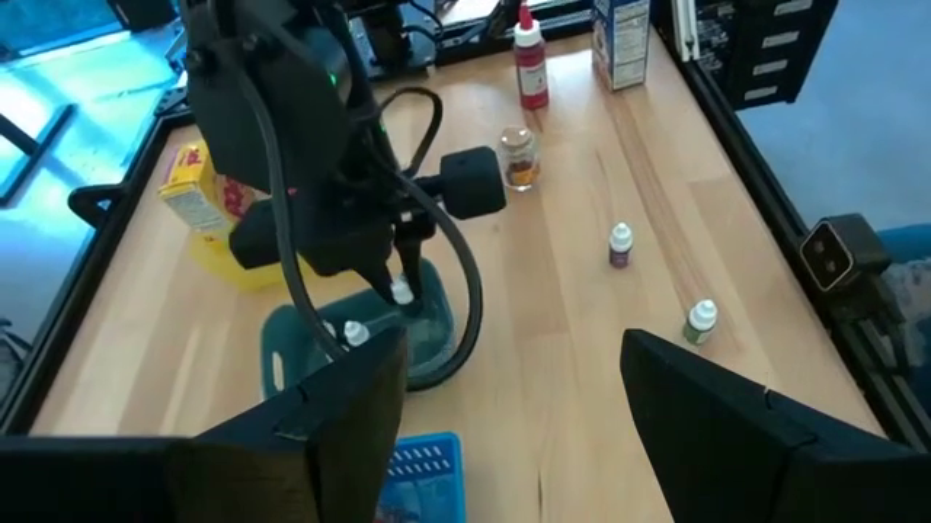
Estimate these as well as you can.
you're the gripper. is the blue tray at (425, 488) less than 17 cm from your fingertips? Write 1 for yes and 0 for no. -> 0
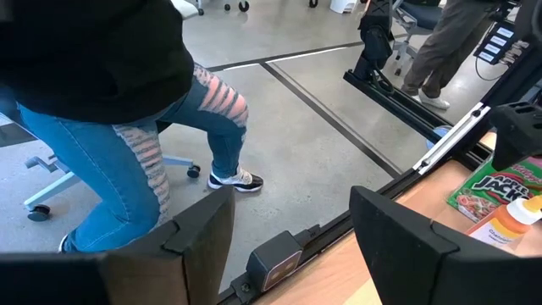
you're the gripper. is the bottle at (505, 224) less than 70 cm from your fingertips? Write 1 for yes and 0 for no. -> 1
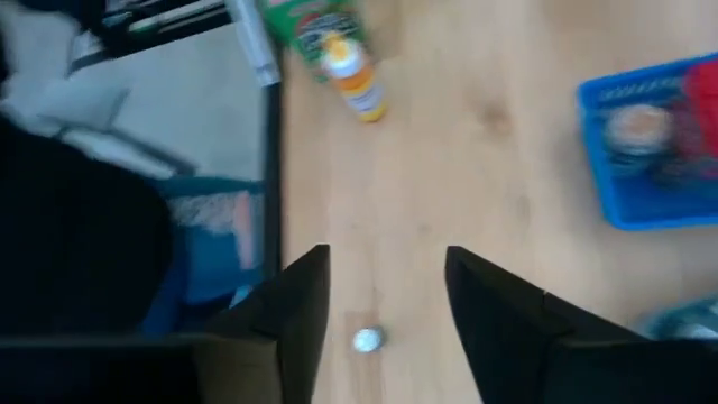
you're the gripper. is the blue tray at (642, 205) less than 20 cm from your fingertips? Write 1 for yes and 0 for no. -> 0
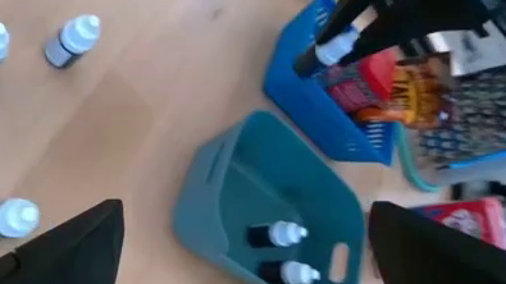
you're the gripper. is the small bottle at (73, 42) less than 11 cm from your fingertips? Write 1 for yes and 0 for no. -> 0
